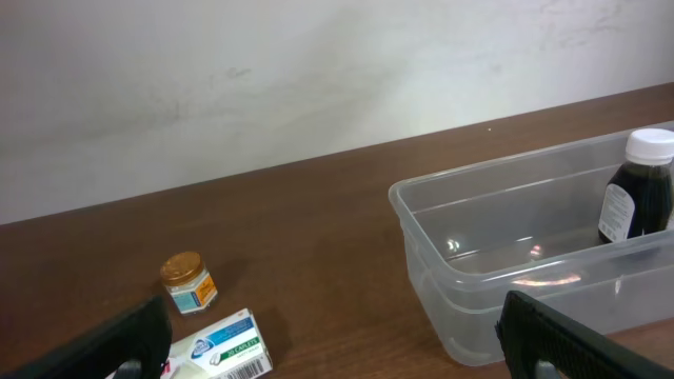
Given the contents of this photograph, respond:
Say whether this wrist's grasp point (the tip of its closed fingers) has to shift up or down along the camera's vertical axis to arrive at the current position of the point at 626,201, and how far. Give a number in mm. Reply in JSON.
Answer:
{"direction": "up", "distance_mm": 24}

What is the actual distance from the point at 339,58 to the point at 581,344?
1.802ft

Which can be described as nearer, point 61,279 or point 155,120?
point 61,279

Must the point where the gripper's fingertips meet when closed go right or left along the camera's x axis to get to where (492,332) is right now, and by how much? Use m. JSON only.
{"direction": "right", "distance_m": 0.103}

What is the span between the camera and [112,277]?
0.406 meters

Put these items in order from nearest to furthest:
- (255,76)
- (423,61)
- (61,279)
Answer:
1. (61,279)
2. (255,76)
3. (423,61)

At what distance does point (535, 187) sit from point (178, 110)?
51.0 cm

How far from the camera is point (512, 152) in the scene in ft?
1.748

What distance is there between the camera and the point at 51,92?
1.633ft

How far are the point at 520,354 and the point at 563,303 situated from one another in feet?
0.559

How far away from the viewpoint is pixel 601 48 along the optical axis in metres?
0.637

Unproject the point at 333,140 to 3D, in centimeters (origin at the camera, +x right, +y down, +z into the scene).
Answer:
(-1.0, -9.0, 61.8)

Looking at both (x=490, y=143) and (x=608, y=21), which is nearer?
(x=490, y=143)

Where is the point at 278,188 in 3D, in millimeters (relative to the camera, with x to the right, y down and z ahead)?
(-95, -2, 542)

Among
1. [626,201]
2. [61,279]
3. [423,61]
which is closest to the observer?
[626,201]

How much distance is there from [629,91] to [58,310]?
1010mm

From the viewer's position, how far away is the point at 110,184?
0.577 metres

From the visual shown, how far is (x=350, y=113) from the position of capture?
600 mm

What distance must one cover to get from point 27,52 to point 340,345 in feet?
1.878

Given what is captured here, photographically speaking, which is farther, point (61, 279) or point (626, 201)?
point (61, 279)

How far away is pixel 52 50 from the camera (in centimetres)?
47.5

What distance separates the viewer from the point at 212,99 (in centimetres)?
54.6

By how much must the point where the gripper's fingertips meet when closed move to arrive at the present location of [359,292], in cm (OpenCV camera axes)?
(2.1, 6.4, 23.3)

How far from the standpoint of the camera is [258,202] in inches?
20.19

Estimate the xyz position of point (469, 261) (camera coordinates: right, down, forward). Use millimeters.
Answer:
(131, 71, 341)

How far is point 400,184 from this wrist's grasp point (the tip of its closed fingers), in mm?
210

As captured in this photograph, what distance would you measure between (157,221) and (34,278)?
15.4cm
